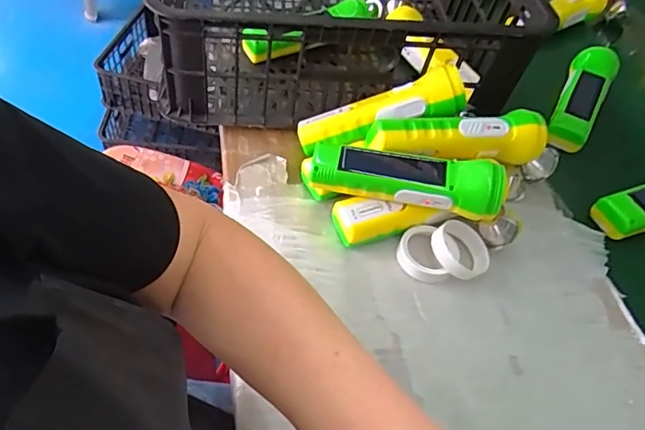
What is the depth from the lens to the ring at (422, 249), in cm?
44.7
